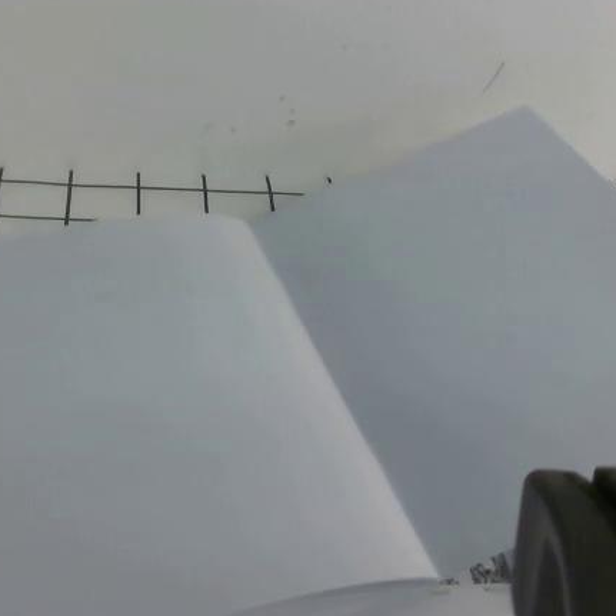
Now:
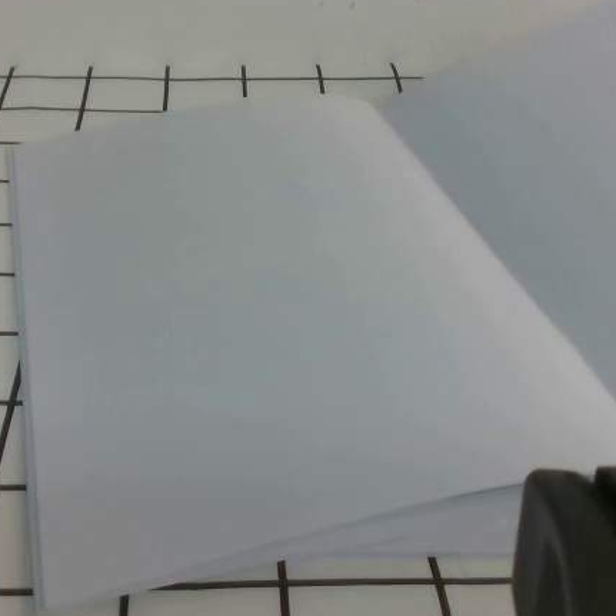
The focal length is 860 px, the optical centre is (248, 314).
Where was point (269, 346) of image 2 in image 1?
[143, 461]
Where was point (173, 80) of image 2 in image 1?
[76, 186]
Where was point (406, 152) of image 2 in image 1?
[271, 272]
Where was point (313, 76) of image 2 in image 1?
[199, 187]
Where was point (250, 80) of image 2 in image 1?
[144, 189]
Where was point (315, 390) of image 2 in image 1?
[177, 502]
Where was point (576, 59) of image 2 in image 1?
[415, 195]
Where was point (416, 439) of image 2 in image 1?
[252, 547]
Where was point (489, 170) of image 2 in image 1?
[336, 294]
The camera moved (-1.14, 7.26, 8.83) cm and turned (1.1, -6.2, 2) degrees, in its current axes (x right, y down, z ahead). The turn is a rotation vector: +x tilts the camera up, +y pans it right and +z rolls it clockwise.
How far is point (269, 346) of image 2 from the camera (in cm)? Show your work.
Match in image 1: (143, 461)
Lens distortion: small
With the camera's turn undone = (143, 461) rotated by (-1.1, 6.2, -2) degrees = (242, 479)
Disparity in y = 479 - 346 = 133 px
Pixels from centre = 479 - 314 = 165 px
Depth = (focal length * move down - pixels from centre * move ahead) / disparity = (860 * 7.26 - 165 * 8.83) / 133 = (6243.6 - 1456.95) / 133 = 4786.65 / 133 = 36.0 cm
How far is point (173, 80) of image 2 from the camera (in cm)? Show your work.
Match in image 1: (76, 186)
Lens distortion: small
With the camera's turn undone = (76, 186) rotated by (-1.1, 6.2, -2) degrees = (167, 209)
Disparity in y = 209 - 80 = 129 px
Pixels from centre = 209 - 314 = -105 px
Depth = (focal length * move down - pixels from centre * move ahead) / disparity = (860 * 7.26 - (-105) * 8.83) / 129 = (6243.6 - (-927.15)) / 129 = 7170.75 / 129 = 55.6 cm
